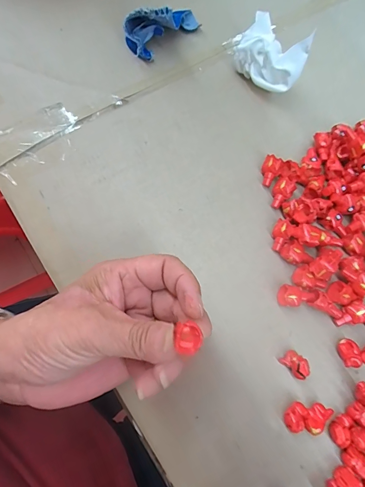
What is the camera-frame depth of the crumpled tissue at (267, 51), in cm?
29.9
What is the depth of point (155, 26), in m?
0.297
